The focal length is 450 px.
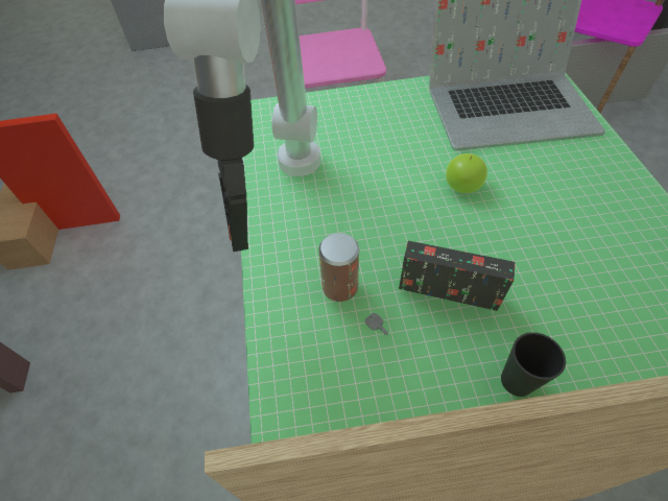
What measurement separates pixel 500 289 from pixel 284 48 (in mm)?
538

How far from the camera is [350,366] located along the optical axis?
0.733m

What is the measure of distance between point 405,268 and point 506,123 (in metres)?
0.524

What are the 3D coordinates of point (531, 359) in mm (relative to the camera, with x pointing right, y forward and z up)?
(299, 695, -166)

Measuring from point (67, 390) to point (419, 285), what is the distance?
154.2 centimetres

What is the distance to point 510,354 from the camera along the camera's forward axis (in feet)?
2.127

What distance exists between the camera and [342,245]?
72.7cm

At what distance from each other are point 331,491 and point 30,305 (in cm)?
183.6

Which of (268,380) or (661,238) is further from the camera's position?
(661,238)

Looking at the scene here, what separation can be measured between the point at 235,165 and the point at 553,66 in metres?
0.971

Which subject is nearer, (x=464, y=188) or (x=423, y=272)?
(x=423, y=272)

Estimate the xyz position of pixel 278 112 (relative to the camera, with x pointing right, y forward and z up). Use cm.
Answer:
(-11.3, 90.2, 27.8)

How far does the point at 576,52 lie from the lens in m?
2.288

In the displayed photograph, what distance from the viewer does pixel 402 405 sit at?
27.36 inches

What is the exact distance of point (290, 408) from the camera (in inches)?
27.36

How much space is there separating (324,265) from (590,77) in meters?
2.371

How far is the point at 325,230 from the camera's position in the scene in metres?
0.904

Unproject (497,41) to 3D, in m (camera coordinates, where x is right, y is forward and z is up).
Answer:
(0.394, 1.106, 0.506)

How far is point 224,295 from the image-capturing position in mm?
1910

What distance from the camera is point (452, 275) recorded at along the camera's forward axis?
0.740m
